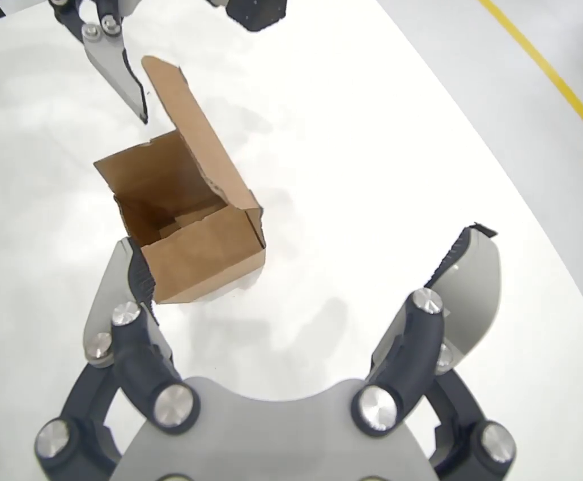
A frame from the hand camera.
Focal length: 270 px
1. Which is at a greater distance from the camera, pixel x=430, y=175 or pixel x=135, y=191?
pixel x=430, y=175
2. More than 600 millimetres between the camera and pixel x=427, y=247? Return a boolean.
false
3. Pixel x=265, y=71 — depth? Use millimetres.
312 millimetres
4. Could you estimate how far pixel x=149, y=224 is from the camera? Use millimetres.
238 millimetres
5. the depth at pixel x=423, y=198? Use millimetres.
292 millimetres
